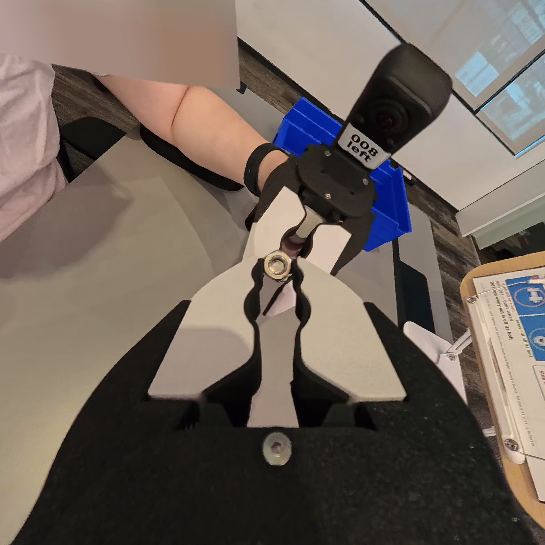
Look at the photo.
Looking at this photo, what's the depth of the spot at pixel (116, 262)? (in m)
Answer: 0.299 m.
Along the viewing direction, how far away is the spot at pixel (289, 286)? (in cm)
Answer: 16.8 cm.
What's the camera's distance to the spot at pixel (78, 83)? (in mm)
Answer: 1320 mm.
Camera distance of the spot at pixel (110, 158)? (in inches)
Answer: 14.1 in.
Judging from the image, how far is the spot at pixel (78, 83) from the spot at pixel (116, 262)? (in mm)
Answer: 1622 mm.
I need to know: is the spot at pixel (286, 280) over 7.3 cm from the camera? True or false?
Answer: True.
